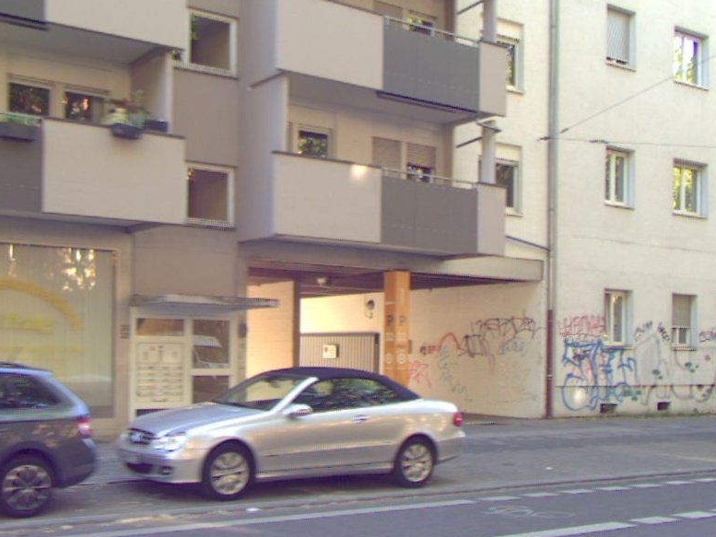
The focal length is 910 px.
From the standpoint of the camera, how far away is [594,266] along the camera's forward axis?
23816mm

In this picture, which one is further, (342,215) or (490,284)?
(490,284)

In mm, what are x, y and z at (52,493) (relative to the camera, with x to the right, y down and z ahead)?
(-3298, 2342, 9360)

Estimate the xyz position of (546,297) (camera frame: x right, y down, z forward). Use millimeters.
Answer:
(4405, 691, 22766)

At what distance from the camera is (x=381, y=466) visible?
1123 cm

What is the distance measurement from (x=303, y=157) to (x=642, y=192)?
1203cm

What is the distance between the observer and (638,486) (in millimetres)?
11627

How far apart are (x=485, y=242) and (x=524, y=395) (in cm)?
490

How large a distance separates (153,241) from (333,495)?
7.28 metres

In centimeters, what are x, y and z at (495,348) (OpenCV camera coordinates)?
(333, 194, 2345)

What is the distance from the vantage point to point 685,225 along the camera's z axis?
86.7 feet

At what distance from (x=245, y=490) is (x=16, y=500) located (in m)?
2.73

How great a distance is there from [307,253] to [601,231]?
9065 mm

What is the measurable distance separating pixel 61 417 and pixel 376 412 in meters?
4.06

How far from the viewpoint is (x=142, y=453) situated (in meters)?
9.63

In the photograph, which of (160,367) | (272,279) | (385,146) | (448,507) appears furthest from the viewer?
(272,279)

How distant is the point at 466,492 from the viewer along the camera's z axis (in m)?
10.7

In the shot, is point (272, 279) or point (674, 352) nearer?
point (272, 279)

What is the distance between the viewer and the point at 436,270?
21452 millimetres

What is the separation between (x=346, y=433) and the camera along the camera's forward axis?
35.5ft

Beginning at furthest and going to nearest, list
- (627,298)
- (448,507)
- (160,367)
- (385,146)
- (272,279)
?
(627,298) > (272,279) > (385,146) > (160,367) > (448,507)

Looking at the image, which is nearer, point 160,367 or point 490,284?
point 160,367

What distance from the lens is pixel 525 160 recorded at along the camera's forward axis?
22716 mm
